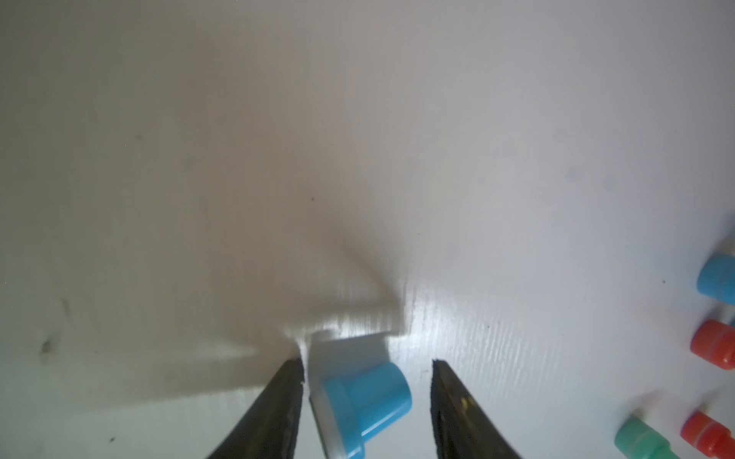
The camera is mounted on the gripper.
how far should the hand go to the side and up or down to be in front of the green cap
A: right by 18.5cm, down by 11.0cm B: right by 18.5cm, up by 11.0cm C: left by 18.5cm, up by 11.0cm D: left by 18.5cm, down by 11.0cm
A
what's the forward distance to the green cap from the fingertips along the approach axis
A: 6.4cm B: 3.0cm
B
